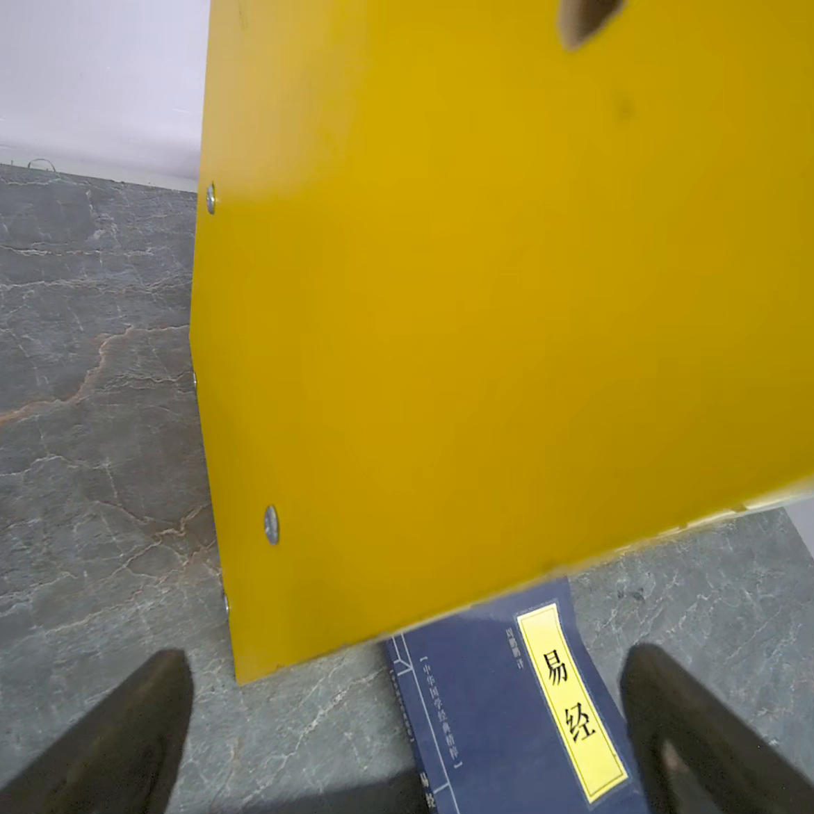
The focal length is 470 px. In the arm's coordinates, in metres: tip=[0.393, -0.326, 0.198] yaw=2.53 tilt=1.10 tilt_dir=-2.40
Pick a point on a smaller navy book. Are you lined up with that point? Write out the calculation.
Smaller navy book: pixel (511, 717)
Where the gripper would land if lowered straight down: (250, 722)
Error right in the picture ~ 0.138 m
Error up in the picture ~ 0.002 m
Picture right, in the arm's axes = (cos(yaw), sin(yaw)) = (cos(2.53), sin(2.53)) = (-0.819, 0.574)
Picture up, in the arm's axes = (-sin(yaw), cos(yaw)) = (-0.574, -0.819)
Move = error right * picture right + error up * picture up = 0.138 * (-0.819, 0.574) + 0.002 * (-0.574, -0.819) = (-0.114, 0.078) m
Target = tip + move = (0.393, -0.326) + (-0.114, 0.078) = (0.279, -0.248) m
Distance to move = sqrt((-0.114)**2 + 0.078**2) = 0.138 m
Lined up (within 0.02 m)? 0.138 >= 0.02, so no
